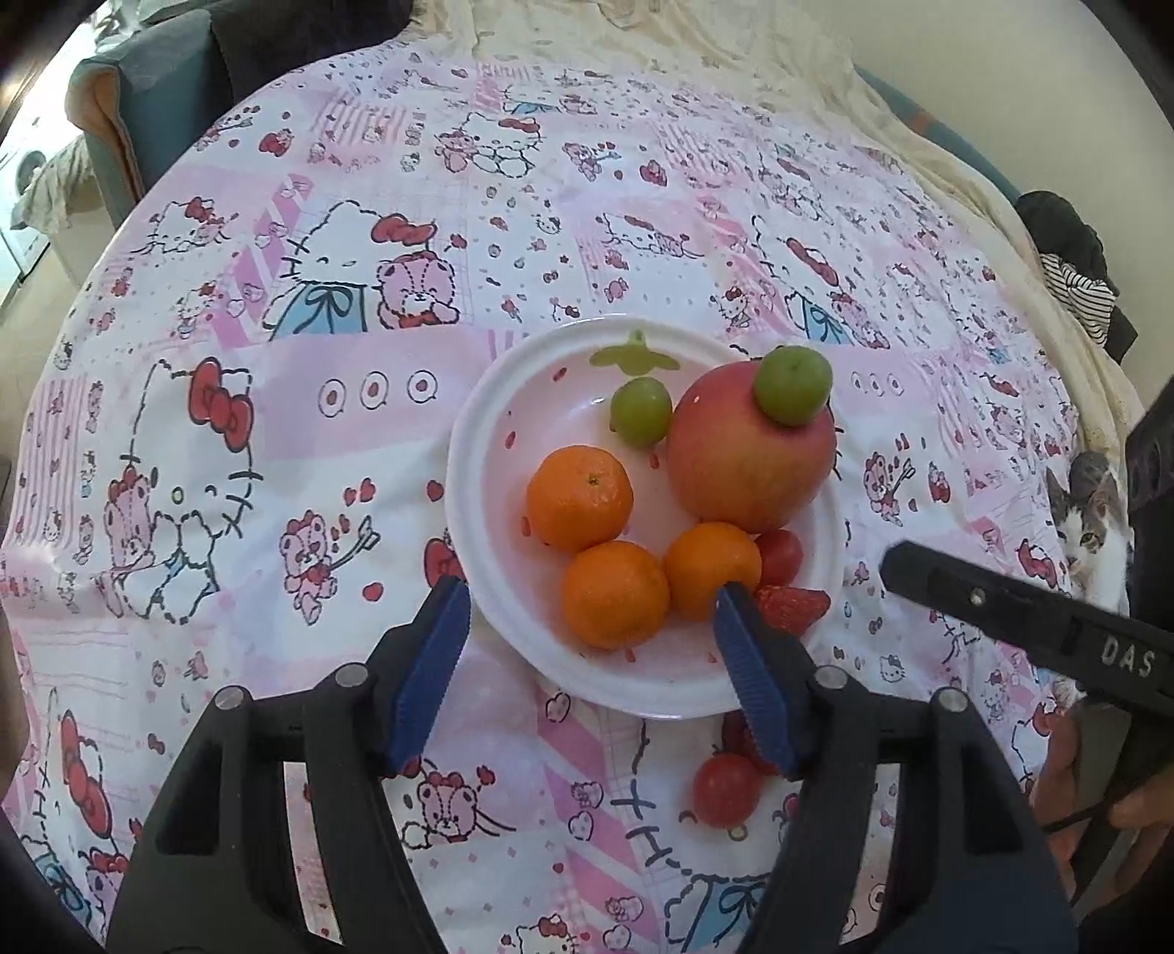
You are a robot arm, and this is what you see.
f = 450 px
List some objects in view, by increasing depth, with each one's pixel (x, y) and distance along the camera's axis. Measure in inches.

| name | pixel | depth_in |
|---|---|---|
| red cherry tomato | [727, 787] | 5.4 |
| green grape | [791, 384] | 6.1 |
| red strawberry | [793, 610] | 6.6 |
| red apple | [727, 461] | 6.9 |
| red cherry tomato | [781, 552] | 7.7 |
| green grape | [641, 411] | 8.4 |
| white plate | [545, 395] | 8.5 |

